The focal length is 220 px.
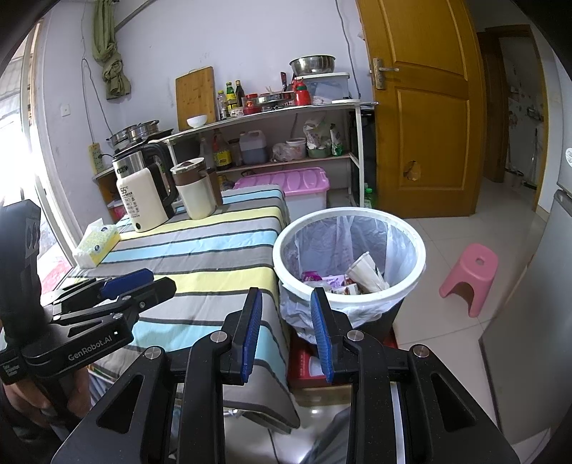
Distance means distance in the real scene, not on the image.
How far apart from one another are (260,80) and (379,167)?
3.121 feet

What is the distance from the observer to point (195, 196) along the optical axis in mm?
476

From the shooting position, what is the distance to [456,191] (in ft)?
3.618

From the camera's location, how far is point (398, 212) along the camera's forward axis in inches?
49.41

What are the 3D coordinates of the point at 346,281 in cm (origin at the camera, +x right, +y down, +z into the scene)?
(11.7, 7.7, 39.5)

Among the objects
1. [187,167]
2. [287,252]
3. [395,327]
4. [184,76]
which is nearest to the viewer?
[287,252]

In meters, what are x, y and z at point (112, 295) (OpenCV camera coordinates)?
(-0.158, 0.051, 0.152)

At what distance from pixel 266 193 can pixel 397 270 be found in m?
0.375

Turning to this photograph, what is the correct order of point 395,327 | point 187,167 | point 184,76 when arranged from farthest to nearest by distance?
point 184,76
point 395,327
point 187,167

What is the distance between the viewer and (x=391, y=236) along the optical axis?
1.245 feet

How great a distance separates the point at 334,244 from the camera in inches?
17.68

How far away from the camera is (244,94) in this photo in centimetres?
121.7

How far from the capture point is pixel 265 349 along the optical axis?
21.8 centimetres

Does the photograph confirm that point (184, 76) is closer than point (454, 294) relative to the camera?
No

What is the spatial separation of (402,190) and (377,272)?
1.032 meters

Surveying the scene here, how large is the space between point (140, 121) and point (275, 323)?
6.228 ft

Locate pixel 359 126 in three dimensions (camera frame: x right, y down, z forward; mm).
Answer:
(355, -540, 900)

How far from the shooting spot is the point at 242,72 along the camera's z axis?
1.140 m

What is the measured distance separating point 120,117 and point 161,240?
172.4 centimetres

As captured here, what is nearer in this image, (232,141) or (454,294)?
(454,294)

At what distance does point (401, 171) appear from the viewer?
1116mm

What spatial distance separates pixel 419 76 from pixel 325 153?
775 millimetres
